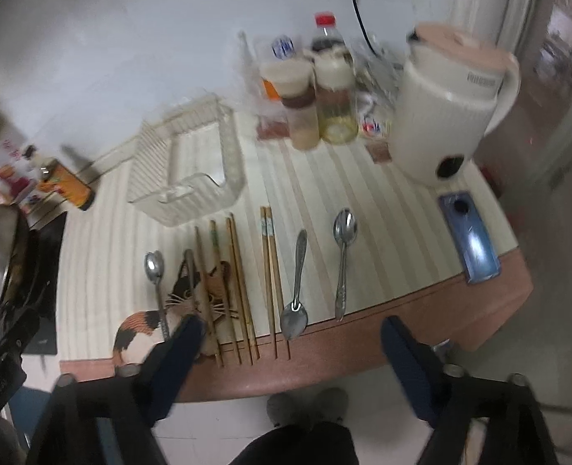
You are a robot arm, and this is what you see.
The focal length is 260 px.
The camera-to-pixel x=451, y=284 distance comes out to 0.324 m.
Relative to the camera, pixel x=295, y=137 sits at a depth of 0.444 m.
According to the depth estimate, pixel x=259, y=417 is 0.931 m from the camera.
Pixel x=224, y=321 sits 0.357 m from the camera.
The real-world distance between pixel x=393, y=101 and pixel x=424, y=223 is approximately 0.262 m.
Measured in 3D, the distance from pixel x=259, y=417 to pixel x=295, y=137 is 1.125 m.
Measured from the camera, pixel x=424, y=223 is 0.371 m away.
